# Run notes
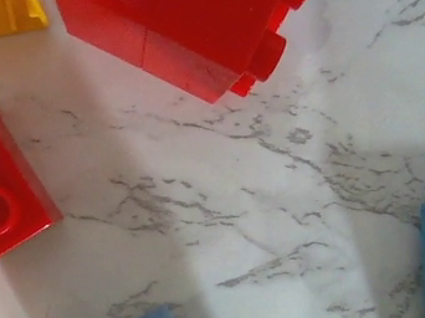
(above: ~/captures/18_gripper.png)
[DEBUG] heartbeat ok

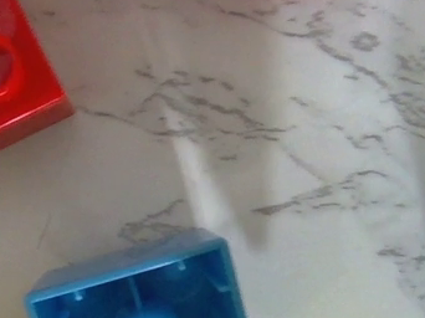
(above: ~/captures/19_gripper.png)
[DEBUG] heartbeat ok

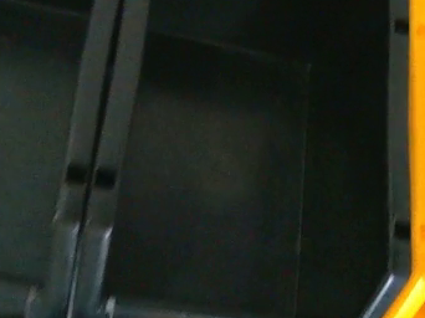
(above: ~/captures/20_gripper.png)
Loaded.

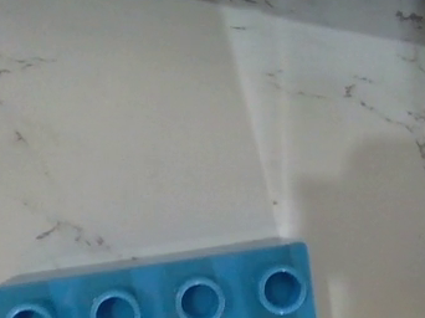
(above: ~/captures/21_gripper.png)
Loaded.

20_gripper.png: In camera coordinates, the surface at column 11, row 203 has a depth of 22.5 cm.
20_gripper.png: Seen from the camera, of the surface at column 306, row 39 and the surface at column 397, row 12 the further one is the surface at column 306, row 39.
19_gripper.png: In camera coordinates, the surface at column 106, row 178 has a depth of 9.4 cm.
